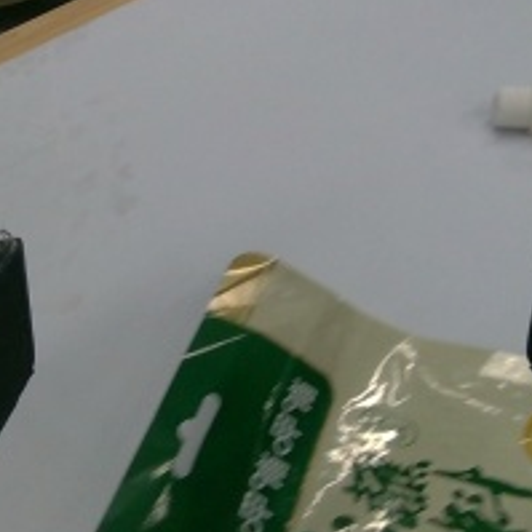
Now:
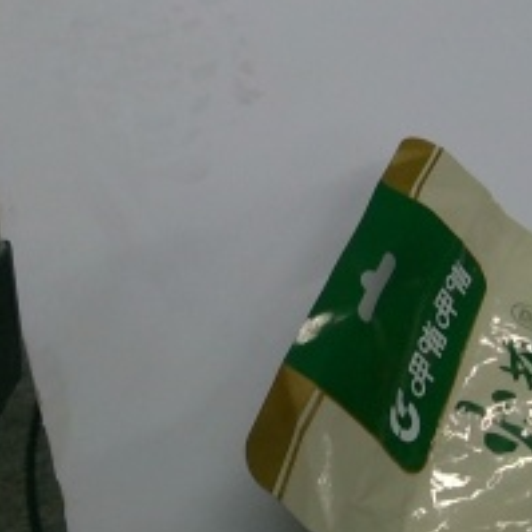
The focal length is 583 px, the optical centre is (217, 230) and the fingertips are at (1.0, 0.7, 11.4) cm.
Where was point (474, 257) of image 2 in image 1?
[318, 369]
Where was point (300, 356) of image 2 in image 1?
out of view
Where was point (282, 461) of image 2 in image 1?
out of view
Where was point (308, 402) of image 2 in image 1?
out of view
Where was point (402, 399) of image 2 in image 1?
out of view
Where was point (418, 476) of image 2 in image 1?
out of view
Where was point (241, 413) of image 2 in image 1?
out of view
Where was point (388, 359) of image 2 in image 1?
[214, 510]
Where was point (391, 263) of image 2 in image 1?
[215, 403]
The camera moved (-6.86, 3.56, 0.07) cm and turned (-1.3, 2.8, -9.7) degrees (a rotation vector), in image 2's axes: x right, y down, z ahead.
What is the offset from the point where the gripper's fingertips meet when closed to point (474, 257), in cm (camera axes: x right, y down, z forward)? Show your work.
In image 1: (318, 369)
Lens distortion: small
Corrected for the turn = (318, 369) rotated by (1.3, -2.8, 9.7) degrees = (265, 367)
Disparity in x = 265 - 474 = -209 px
Pixels from centre = 265 - 217 = 48 px
Depth = (focal length · move right - pixels from centre · move ahead) / disparity = (583 · (-6.86) - 48 · 0.07) / (-209) = (-3999.38 - 3.36) / (-209) = -4002.74 / (-209) = 19.2 cm
Right of the camera = (x - centre x) · depth / focal length = (474 - 217) · 19.2 / 583 = 8.5 cm
Down from the camera = (y - centre y) · depth / focal length = (257 - 230) · 19.2 / 583 = 0.9 cm
From the fingertips = (right, down, depth) - fingertips = (8.5, 0.9, 19.2) - (1.0, 0.7, 11.4) = (7.5, 0.2, 7.8) cm
If I closed now, would that point be between the fingertips? no
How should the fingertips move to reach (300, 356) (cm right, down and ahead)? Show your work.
In image 1: out of view, so can't triangulate
Depth by eye ≈ 14.3 cm
Right of the camera = (x - centre x) · depth / focal length = (300 - 217) · 14.3 / 583 = 2.0 cm
Down from the camera = (y - centre y) · depth / focal length = (356 - 230) · 14.3 / 583 = 3.1 cm
From the fingertips = (right, down, depth) - fingertips = (2.0, 3.1, 14.3) - (1.0, 0.7, 11.4) = (1.0, 2.4, 2.9) cm
If I closed now, would that point be between the fingertips? no
